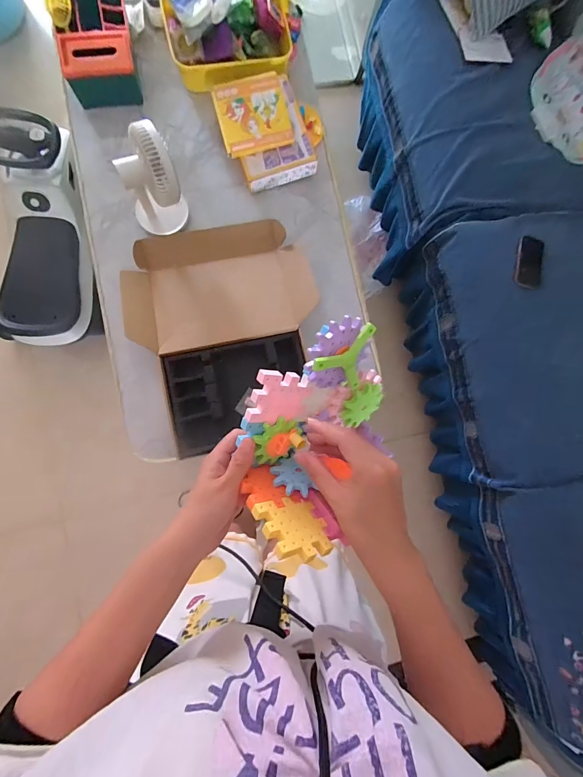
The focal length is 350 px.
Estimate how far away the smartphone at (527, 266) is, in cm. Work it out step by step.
Edge pixels: (531, 236), (526, 289)
Real span across the view ≈ 14.9 cm
Apparent span = √((531 - 526)² + (289 - 236)²) = 53 px
Depth = focal length × real span / apparent span = 350 × 14.9 / 53 = 98.4 cm
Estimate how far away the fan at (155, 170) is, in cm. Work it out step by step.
Edge pixels: (130, 123), (178, 232)
Real span across the view ≈ 28.2 cm
Apparent span = √((178 - 130)² + (232 - 123)²) = 119 px
Depth = focal length × real span / apparent span = 350 × 28.2 / 119 = 82.9 cm
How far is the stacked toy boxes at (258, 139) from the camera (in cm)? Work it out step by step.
Edge pixels: (249, 77), (281, 185)
Real span across the view ≈ 31.1 cm
Apparent span = √((281 - 249)² + (185 - 77)²) = 113 px
Depth = focal length × real span / apparent span = 350 × 31.1 / 113 = 96.3 cm
